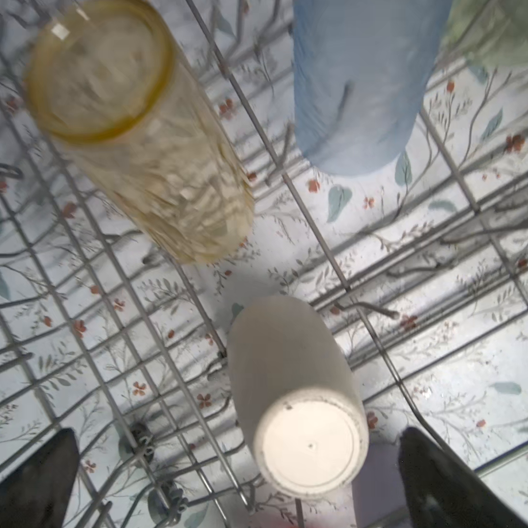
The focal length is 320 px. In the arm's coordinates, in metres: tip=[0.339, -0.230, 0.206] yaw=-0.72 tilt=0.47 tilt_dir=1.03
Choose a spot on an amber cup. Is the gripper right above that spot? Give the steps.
Amber cup: at (135, 123)
Going straight down, the gripper lands at: (249, 365)
Offset right in the image ≈ -0.038 m
Offset up in the image ≈ 0.096 m
Image right, in the arm's axes = (cos(yaw), sin(yaw)) = (cos(-0.72), sin(-0.72)) = (0.752, -0.659)
Image up, in the arm's axes = (-sin(yaw), cos(yaw)) = (0.659, 0.752)
Move = offset right · image right + offset up · image up = -0.038 · (0.752, -0.659) + 0.096 · (0.659, 0.752) = (0.035, 0.097) m
Goal = tip + move = (0.339, -0.230) + (0.035, 0.097) = (0.374, -0.133) m
Length of the move = √(0.035² + 0.097²) = 0.103 m
Lined up (within 0.02 m)? 0.103 ≥ 0.02, so no
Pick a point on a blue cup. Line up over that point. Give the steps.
Blue cup: at (360, 74)
Going straight down, the gripper lands at: (249, 365)
Offset right in the image ≈ 0.053 m
Offset up in the image ≈ 0.133 m
Image right, in the arm's axes = (cos(yaw), sin(yaw)) = (cos(-0.72), sin(-0.72)) = (0.752, -0.659)
Image up, in the arm's axes = (-sin(yaw), cos(yaw)) = (0.659, 0.752)
Move = offset right · image right + offset up · image up = 0.053 · (0.752, -0.659) + 0.133 · (0.659, 0.752) = (0.128, 0.065) m
Goal = tip + move = (0.339, -0.230) + (0.128, 0.065) = (0.467, -0.165) m
Length of the move = √(0.128² + 0.065²) = 0.144 m
Lined up already (within 0.02 m)? 0.144 ≥ 0.02, so no
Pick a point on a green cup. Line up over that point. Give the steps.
Green cup: at (513, 19)
Going straight down, the gripper lands at: (249, 365)
Offset right in the image ≈ 0.157 m
Offset up in the image ≈ 0.187 m
Image right, in the arm's axes = (cos(yaw), sin(yaw)) = (cos(-0.72), sin(-0.72)) = (0.752, -0.659)
Image up, in the arm's axes = (-sin(yaw), cos(yaw)) = (0.659, 0.752)
Move = offset right · image right + offset up · image up = 0.157 · (0.752, -0.659) + 0.187 · (0.659, 0.752) = (0.241, 0.037) m
Goal = tip + move = (0.339, -0.230) + (0.241, 0.037) = (0.580, -0.193) m
Length of the move = √(0.241² + 0.037²) = 0.244 m
Lined up already (within 0.02 m)? 0.244 ≥ 0.02, so no
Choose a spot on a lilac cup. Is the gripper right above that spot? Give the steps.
Lilac cup: at (376, 483)
Going straight down, the gripper lands at: (249, 365)
Offset right in the image ≈ 0.086 m
Offset up in the image ≈ -0.096 m
Image right, in the arm's axes = (cos(yaw), sin(yaw)) = (cos(-0.72), sin(-0.72)) = (0.752, -0.659)
Image up, in the arm's axes = (-sin(yaw), cos(yaw)) = (0.659, 0.752)
Move = offset right · image right + offset up · image up = 0.086 · (0.752, -0.659) + (-0.096) · (0.659, 0.752) = (0.001, -0.129) m
Goal = tip + move = (0.339, -0.230) + (0.001, -0.129) = (0.340, -0.359) m
Length of the move = √(0.001² + (-0.129)²) = 0.129 m
Lined up (within 0.02 m)? 0.129 ≥ 0.02, so no
